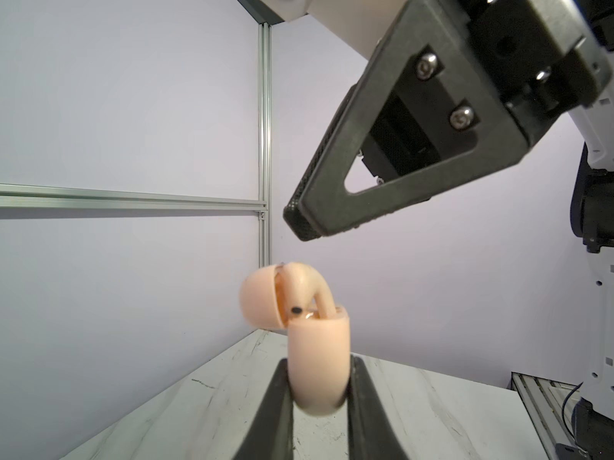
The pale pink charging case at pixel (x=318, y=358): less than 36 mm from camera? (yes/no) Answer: No
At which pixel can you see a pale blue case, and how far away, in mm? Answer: Not in the image
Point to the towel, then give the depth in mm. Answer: No towel in view
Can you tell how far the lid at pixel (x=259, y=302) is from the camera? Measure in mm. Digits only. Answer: 88
